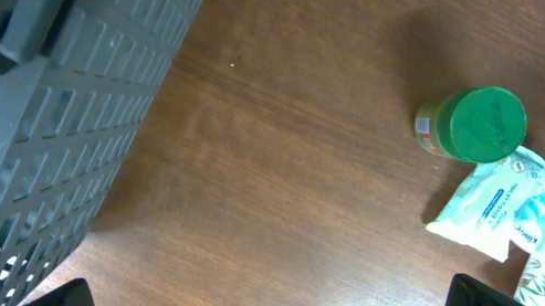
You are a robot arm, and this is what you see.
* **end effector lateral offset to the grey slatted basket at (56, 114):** left 11cm
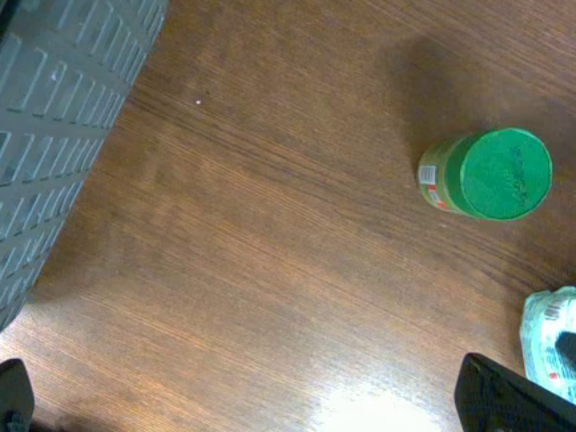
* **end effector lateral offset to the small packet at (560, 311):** right 26cm
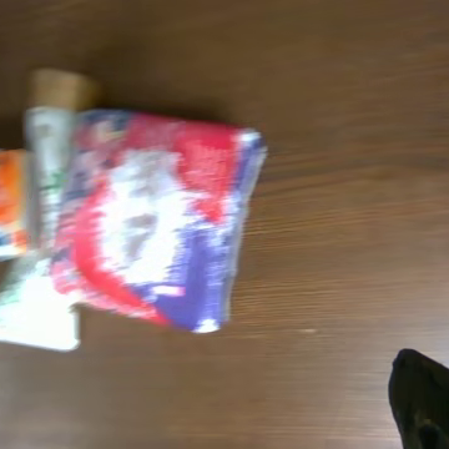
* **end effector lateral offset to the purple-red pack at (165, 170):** left 1cm
